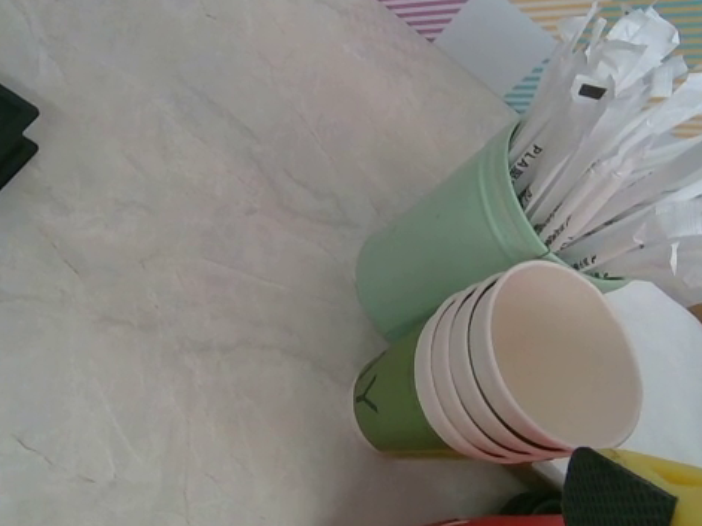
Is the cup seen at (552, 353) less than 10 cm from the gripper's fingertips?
No
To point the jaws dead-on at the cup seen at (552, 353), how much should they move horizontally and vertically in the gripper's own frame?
14.7 cm to the right, 10.8 cm down
